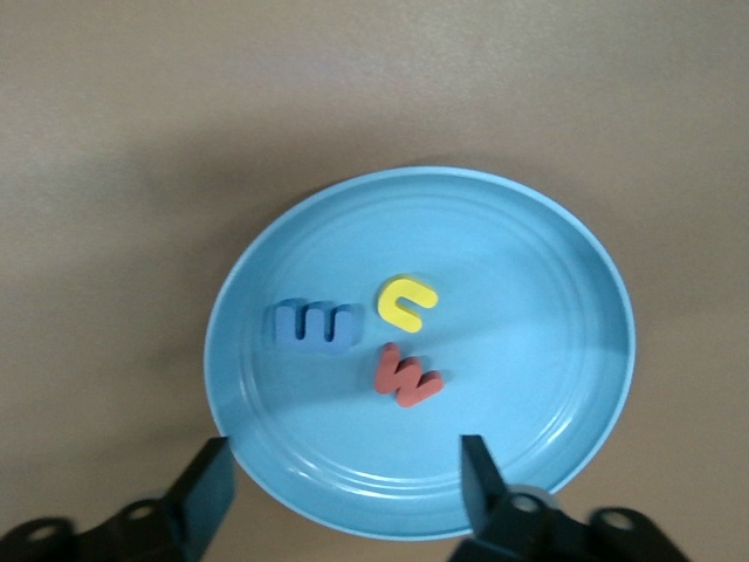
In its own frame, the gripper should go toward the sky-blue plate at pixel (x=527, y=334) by 86 mm right and 27 mm up.
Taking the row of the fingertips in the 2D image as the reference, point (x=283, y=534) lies below it.
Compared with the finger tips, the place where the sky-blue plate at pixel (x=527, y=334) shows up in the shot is higher.
